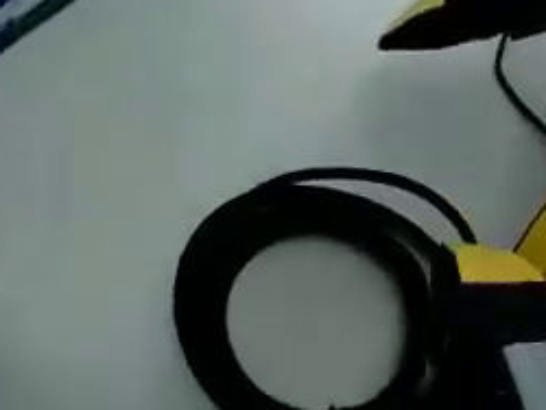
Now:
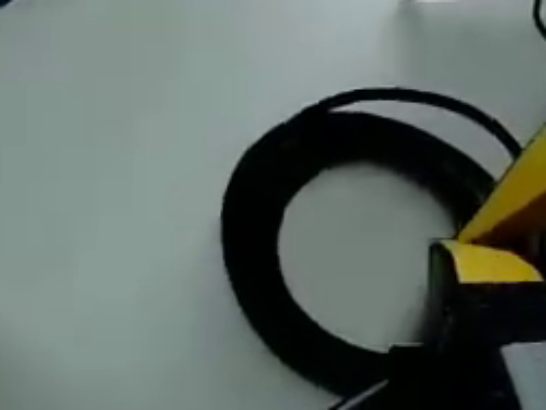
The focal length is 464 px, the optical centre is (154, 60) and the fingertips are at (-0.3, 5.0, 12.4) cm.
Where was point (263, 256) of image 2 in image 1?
[213, 327]
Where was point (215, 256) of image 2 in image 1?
[170, 321]
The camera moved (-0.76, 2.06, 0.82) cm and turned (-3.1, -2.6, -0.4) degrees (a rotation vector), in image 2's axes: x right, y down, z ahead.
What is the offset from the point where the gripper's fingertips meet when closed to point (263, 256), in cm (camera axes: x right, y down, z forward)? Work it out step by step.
Match in image 1: (213, 327)
Lens distortion: too large to triangulate
Depth ≈ 12.7 cm
Right of the camera ≈ 3.2 cm
Down from the camera ≈ 5.9 cm
Offset = (right, down, depth) - fingertips = (3.2, 5.9, 12.7) - (-0.3, 5.0, 12.4) = (3.5, 0.9, 0.3) cm
Between the fingers? maybe
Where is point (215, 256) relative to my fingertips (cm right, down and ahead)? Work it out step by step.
Match in image 1: (170, 321)
Lens distortion: too large to triangulate
Depth ≈ 13.2 cm
Right of the camera ≈ 1.8 cm
Down from the camera ≈ 6.0 cm
Offset = (right, down, depth) - fingertips = (1.8, 6.0, 13.2) - (-0.3, 5.0, 12.4) = (2.1, 1.0, 0.8) cm
Between the fingers? maybe
